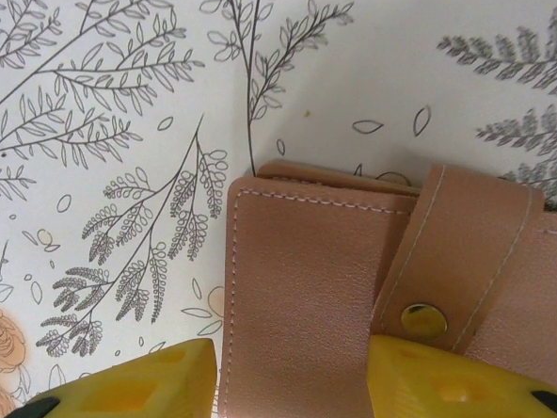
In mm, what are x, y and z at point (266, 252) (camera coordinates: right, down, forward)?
(-3, 11, 91)

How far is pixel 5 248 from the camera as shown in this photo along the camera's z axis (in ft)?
0.434

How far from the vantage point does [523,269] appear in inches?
2.96

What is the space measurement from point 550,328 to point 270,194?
0.068 m

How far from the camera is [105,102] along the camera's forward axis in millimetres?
106

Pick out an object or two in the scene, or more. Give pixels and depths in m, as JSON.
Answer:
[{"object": "strap", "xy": [474, 252], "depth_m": 0.073}, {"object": "card holder", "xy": [314, 299], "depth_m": 0.090}]

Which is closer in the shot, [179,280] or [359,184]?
[359,184]

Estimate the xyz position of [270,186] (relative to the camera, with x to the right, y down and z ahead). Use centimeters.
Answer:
(-0.2, -0.5, 8.8)

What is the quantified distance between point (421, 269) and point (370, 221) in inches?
0.59

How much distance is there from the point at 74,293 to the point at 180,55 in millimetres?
89

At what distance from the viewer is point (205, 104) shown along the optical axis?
0.097m

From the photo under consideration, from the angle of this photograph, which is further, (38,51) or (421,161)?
(38,51)

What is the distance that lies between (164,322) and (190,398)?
52 mm

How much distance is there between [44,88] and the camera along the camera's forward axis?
110 mm

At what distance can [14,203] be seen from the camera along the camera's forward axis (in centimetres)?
12.6

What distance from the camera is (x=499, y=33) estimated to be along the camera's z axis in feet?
0.244

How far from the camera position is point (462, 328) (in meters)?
0.077
